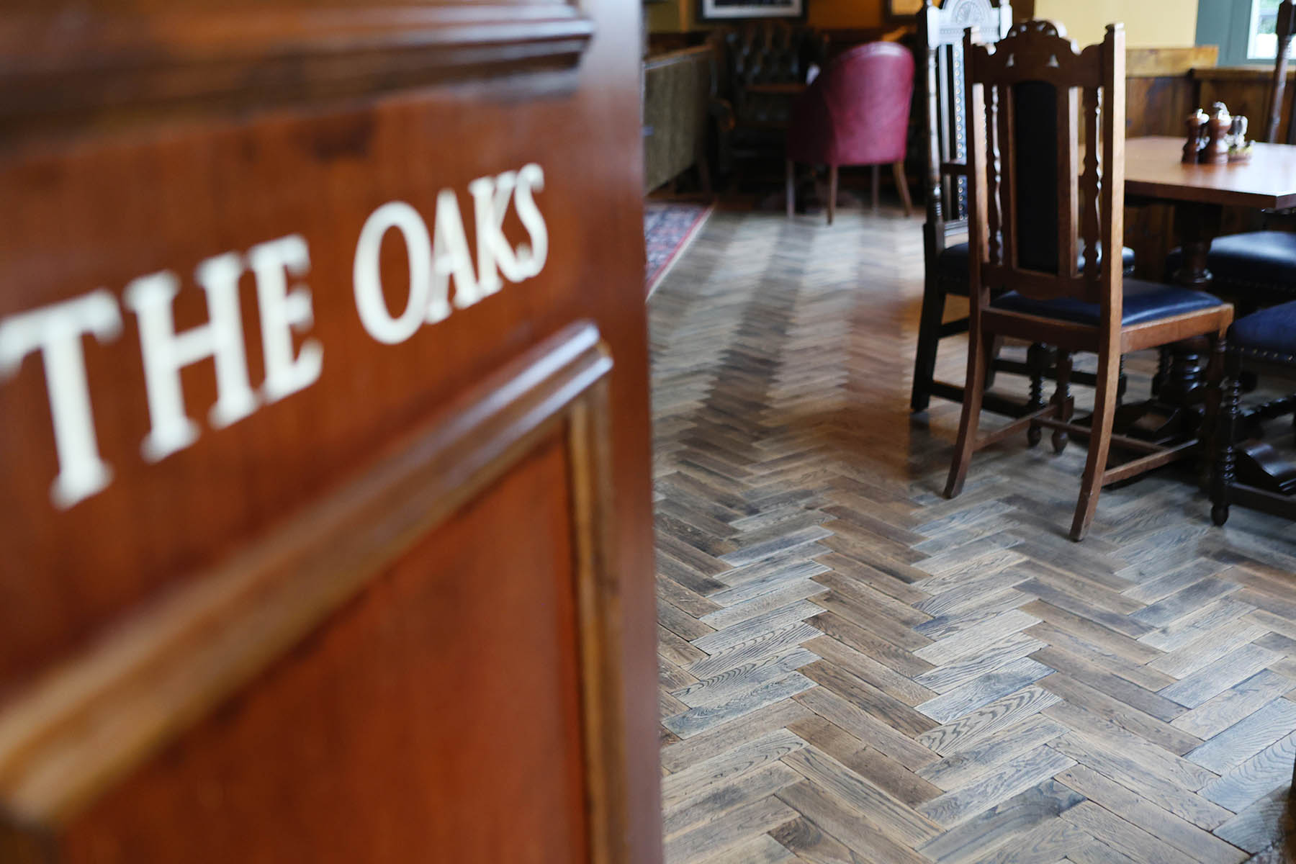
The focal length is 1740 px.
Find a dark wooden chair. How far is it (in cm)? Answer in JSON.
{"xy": [1054, 235], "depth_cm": 362.1}
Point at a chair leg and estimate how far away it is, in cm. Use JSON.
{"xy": [1096, 443], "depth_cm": 365.5}
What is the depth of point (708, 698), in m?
3.136
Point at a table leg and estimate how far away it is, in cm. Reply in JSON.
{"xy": [1179, 355], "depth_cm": 408.8}
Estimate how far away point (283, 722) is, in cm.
170.3
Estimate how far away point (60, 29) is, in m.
1.581
